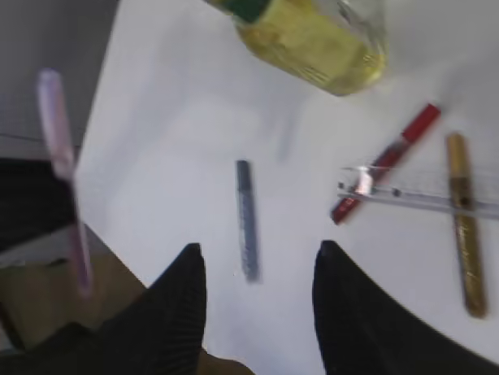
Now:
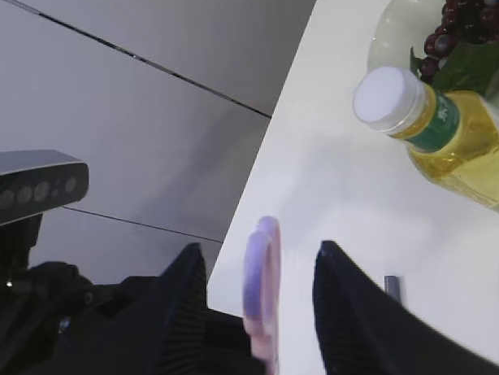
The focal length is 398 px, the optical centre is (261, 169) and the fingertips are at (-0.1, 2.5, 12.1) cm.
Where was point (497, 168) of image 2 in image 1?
[317, 42]
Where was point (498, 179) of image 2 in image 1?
[320, 54]
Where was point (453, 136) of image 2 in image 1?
[270, 2]
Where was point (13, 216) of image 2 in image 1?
out of view
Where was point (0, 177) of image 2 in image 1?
out of view
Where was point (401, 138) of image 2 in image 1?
[218, 5]
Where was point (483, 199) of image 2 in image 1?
[312, 78]
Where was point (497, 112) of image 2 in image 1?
out of view
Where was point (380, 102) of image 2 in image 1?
out of view
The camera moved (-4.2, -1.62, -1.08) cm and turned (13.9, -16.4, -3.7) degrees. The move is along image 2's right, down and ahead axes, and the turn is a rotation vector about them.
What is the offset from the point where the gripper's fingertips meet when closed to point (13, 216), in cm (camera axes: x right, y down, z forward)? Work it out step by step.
Same point in image 1: out of view, so can't triangulate
Estimated depth: about 17.3 cm
Right of the camera = (x - centre x) * depth / focal length = (13 - 261) * 17.3 / 398 = -10.8 cm
Down from the camera = (y - centre y) * depth / focal length = (216 - 169) * 17.3 / 398 = 2.0 cm
From the fingertips = (right, down, depth) - fingertips = (-10.8, 2.0, 17.3) - (-0.1, 2.5, 12.1) = (-10.7, -0.5, 5.2) cm
If I closed now, would that point be between the fingertips? no
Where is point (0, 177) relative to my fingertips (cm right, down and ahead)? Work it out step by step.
Same point in image 1: out of view, so can't triangulate
Estimated depth: about 16.2 cm
Right of the camera = (x - centre x) * depth / focal length = (0 - 261) * 16.2 / 398 = -10.6 cm
Down from the camera = (y - centre y) * depth / focal length = (177 - 169) * 16.2 / 398 = 0.3 cm
From the fingertips = (right, down, depth) - fingertips = (-10.6, 0.3, 16.2) - (-0.1, 2.5, 12.1) = (-10.5, -2.2, 4.1) cm
If I closed now, would that point be between the fingertips? no
